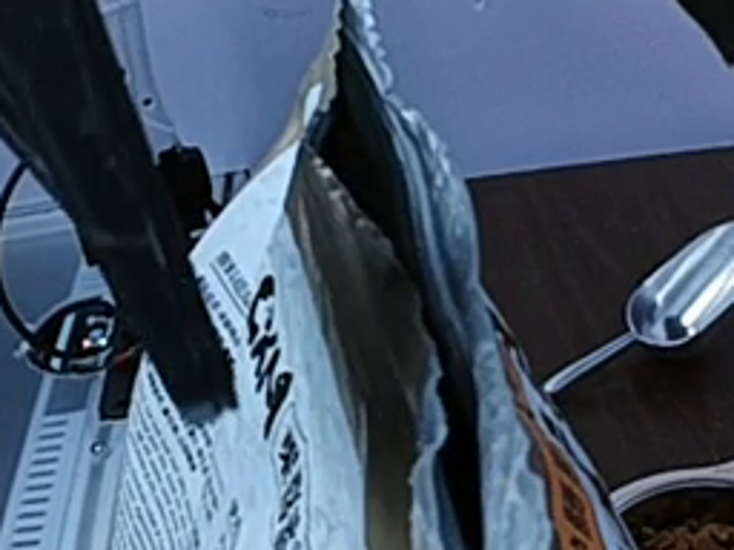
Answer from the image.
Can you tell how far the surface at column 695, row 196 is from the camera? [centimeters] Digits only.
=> 72.7
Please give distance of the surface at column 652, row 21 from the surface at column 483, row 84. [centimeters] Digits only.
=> 15.3
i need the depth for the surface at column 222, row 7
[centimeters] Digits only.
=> 77.0
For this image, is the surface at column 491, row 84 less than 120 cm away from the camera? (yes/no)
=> Yes.
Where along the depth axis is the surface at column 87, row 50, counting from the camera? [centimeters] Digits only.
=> 8.4
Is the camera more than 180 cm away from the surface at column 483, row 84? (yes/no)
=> No.
